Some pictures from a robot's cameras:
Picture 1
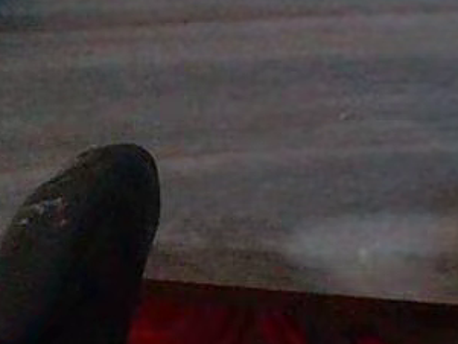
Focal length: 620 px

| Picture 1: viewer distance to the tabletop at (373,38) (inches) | 6 |
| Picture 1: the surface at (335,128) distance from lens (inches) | 5 |
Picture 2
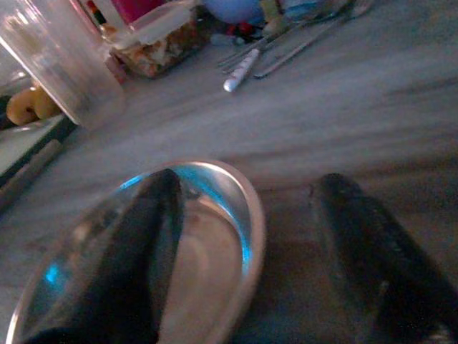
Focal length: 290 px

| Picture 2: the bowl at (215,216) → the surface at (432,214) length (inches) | 4 |
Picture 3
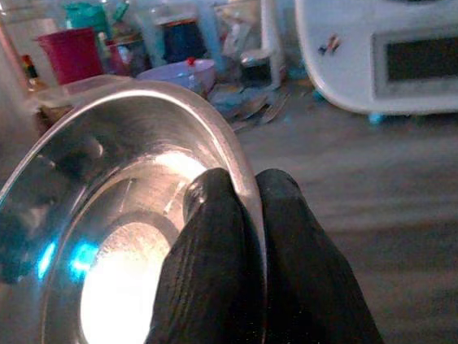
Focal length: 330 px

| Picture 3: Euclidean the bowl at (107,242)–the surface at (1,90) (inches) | 13 |
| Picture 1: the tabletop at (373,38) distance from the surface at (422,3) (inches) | 1 |
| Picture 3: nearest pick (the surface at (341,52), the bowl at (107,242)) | bowl at (107,242) |
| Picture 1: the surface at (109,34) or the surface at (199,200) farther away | surface at (109,34) |
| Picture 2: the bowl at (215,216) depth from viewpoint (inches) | 6 |
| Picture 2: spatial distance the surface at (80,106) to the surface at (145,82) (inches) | 4 |
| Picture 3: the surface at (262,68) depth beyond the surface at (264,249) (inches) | 19 |
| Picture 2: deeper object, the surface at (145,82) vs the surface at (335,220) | surface at (145,82) |
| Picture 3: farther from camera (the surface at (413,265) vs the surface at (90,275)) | surface at (413,265) |
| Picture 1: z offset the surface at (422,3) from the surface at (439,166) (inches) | 2 |
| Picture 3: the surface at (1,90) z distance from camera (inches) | 15 |
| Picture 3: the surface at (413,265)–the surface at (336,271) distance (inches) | 6 |
